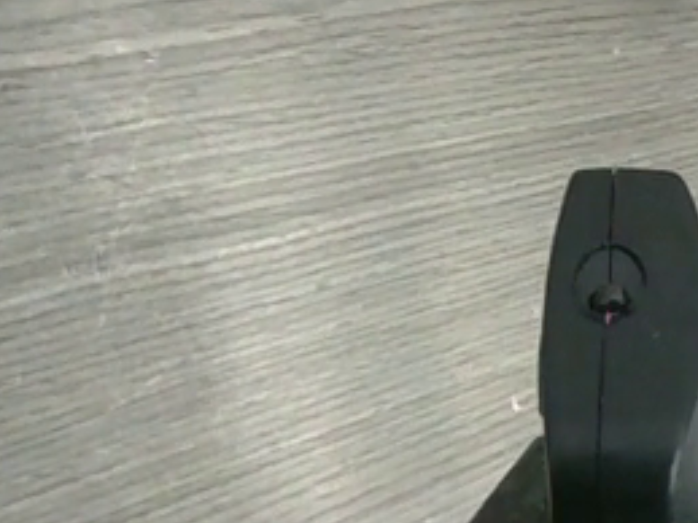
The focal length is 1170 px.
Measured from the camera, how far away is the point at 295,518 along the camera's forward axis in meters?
0.24

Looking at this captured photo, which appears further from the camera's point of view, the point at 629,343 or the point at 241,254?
the point at 241,254

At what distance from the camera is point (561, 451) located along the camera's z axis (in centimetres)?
8.6

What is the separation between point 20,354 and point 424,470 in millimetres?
89

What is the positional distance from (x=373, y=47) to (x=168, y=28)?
41 millimetres

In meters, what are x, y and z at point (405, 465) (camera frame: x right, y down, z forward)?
(0.012, 0.043, 0.250)

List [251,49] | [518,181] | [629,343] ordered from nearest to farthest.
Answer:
[629,343], [251,49], [518,181]

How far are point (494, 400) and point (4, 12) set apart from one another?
0.417 feet

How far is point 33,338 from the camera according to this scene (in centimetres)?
20.3

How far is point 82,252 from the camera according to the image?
0.674 feet

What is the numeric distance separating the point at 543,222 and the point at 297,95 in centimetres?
6.9

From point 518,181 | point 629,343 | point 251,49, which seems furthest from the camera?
point 518,181

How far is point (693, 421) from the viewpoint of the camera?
3.32 inches

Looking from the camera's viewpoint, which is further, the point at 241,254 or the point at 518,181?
the point at 518,181

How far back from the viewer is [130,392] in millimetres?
213

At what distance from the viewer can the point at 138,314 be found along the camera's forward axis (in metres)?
0.21

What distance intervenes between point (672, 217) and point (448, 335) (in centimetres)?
16.0

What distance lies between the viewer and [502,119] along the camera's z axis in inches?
9.95

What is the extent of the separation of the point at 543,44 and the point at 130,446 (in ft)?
0.39

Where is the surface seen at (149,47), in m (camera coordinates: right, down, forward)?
(-0.031, -0.035, 0.207)

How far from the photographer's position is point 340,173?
0.761ft

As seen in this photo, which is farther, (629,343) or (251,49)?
(251,49)

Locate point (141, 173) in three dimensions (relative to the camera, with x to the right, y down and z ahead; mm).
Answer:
(-33, -14, 210)
